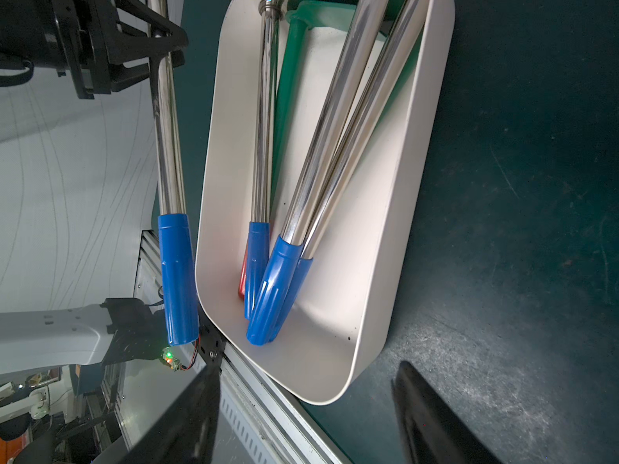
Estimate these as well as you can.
Sideways move to line up with the blue handle at (175, 220), please.
a: right: 109 millimeters b: left: 109 millimeters
b: left: 109 millimeters
Distance of the blue handle at (175, 220) from the lens?
a: 788 millimeters b: 340 millimeters c: 518 millimeters d: 224 millimeters
d: 224 millimeters
